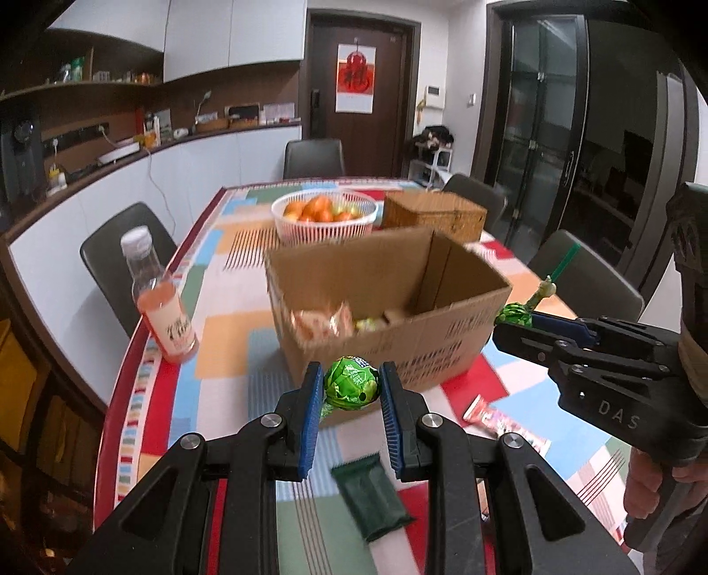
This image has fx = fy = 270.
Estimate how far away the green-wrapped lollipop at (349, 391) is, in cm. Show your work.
Actual span ~ 2.4 cm
Edge pixels: (343, 357), (353, 410)
Span in pixels = sqrt((353 - 343)**2 + (410 - 357)**2) = 54 px
Distance = focal length * actual span / span in pixels = 270 * 2.4 / 54 = 12.0 cm
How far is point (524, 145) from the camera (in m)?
1.310
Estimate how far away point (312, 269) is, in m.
0.317
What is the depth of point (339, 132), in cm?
209.6
